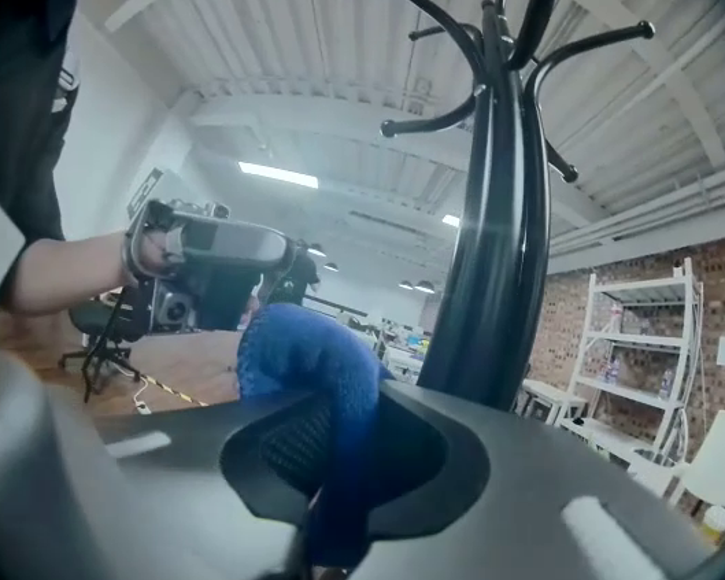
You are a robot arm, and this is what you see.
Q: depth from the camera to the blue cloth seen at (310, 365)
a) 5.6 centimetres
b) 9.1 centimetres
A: b) 9.1 centimetres
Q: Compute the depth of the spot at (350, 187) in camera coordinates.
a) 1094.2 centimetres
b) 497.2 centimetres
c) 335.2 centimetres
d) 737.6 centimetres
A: c) 335.2 centimetres
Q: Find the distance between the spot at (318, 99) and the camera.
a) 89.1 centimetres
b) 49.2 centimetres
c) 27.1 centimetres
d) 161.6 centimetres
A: d) 161.6 centimetres
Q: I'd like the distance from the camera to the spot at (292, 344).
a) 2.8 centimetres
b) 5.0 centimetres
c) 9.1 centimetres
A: c) 9.1 centimetres
